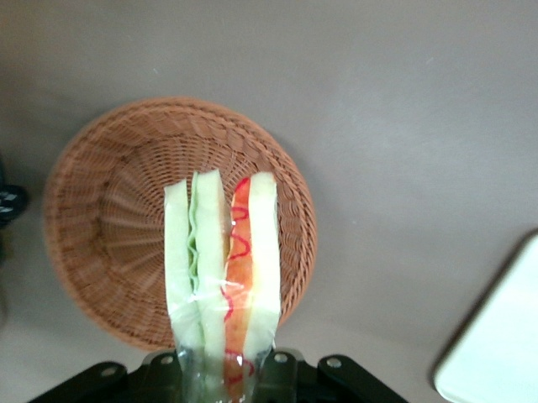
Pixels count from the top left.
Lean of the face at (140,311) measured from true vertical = 36 deg
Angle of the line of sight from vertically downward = 13 deg
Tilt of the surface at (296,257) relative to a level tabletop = 63 deg
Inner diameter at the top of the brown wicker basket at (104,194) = 10.4in
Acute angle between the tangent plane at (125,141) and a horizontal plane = 49 deg
